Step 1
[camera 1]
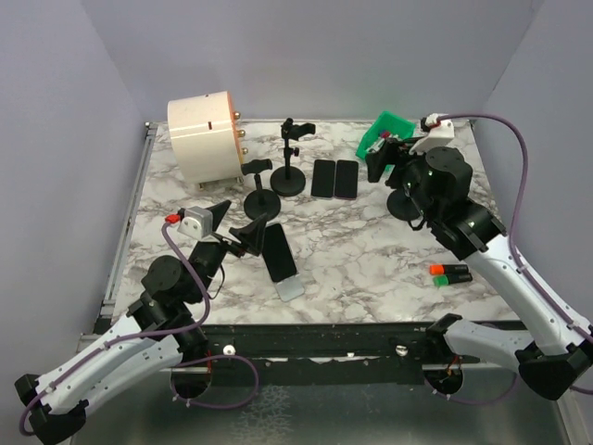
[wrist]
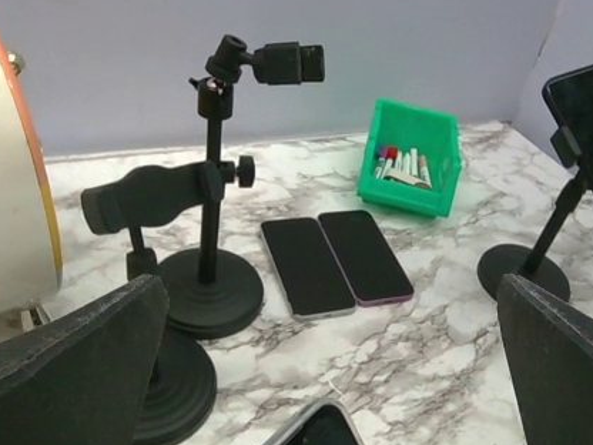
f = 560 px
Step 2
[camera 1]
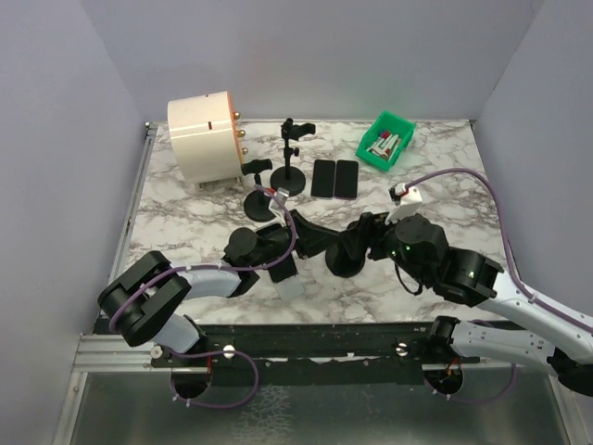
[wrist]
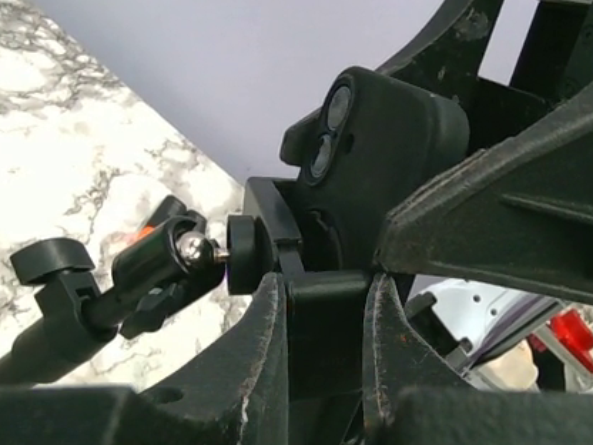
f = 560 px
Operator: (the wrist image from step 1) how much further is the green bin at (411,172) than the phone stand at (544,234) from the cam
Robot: 183 mm farther.
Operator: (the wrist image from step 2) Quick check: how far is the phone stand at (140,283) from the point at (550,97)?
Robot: Approximately 172 mm.
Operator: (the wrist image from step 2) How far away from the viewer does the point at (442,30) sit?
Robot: Somewhere near 212 mm.
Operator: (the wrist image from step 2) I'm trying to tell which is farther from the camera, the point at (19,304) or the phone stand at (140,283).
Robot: That's the point at (19,304).
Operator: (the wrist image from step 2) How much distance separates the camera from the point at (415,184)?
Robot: It's about 145 mm away.
